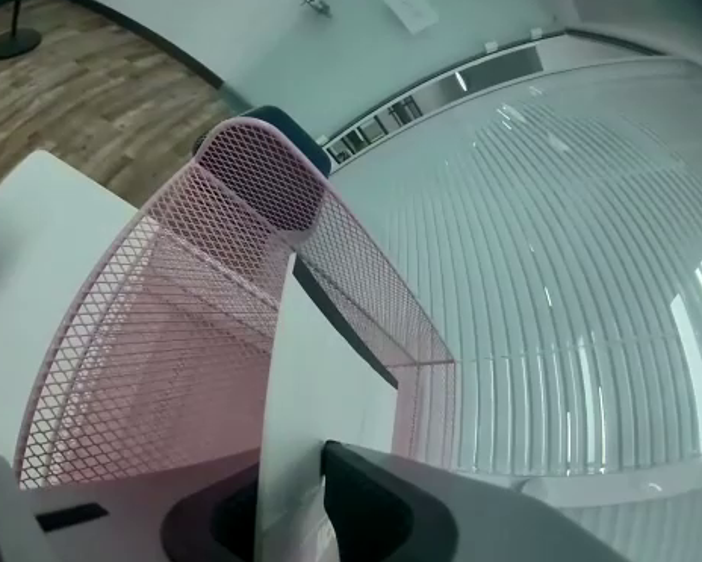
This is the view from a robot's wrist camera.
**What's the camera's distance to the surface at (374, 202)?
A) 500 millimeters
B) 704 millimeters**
B) 704 millimeters

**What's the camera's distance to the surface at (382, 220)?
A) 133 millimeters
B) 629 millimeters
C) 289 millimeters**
B) 629 millimeters

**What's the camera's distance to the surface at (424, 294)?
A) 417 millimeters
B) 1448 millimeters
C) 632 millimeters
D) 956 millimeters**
A) 417 millimeters

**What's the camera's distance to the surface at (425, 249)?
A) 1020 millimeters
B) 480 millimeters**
B) 480 millimeters

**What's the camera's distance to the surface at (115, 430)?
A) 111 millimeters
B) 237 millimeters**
A) 111 millimeters

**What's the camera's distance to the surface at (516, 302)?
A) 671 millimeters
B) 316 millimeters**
B) 316 millimeters

